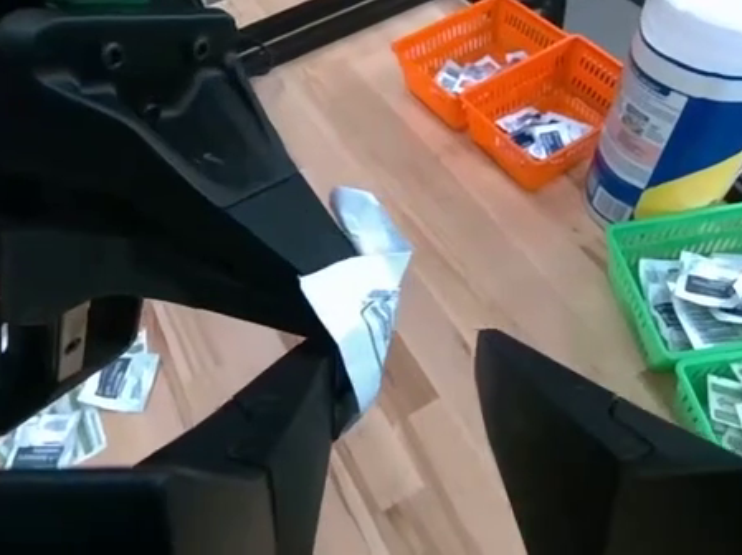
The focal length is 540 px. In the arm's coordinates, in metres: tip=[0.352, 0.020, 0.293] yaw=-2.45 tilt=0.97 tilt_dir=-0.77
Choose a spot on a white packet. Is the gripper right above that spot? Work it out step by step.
White packet: pixel (713, 284)
Where the gripper would land: (452, 539)
Error right in the picture ≈ 0.206 m
Error up in the picture ≈ 0.159 m
Picture right, in the arm's axes = (cos(yaw), sin(yaw)) = (cos(-2.45), sin(-2.45)) = (-0.770, -0.638)
Picture up, in the arm's axes = (-sin(yaw), cos(yaw)) = (0.638, -0.770)
Move = error right * picture right + error up * picture up = 0.206 * (-0.770, -0.638) + 0.159 * (0.638, -0.770) = (-0.057, -0.254) m
New position = tip + move = (0.352, 0.020) + (-0.057, -0.254) = (0.295, -0.234) m
Length of the move = sqrt((-0.057)^2 + (-0.254)^2) = 0.260 m
Lined up (within 0.02 m)? 0.260 >= 0.02, so no
